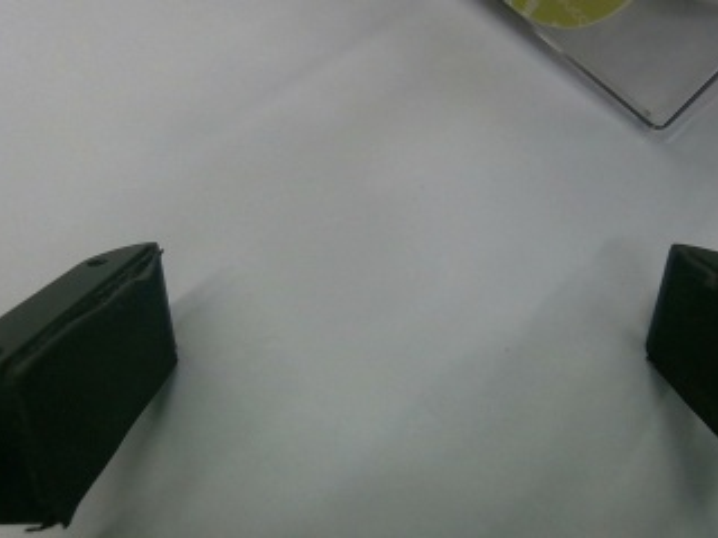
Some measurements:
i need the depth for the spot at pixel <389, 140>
116 millimetres

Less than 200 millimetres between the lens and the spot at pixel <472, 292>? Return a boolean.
True

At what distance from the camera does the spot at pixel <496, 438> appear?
89 millimetres

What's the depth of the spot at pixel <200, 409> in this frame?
93 millimetres

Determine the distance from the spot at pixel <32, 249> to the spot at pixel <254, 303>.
51 millimetres

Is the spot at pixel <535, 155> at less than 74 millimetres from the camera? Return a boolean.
False

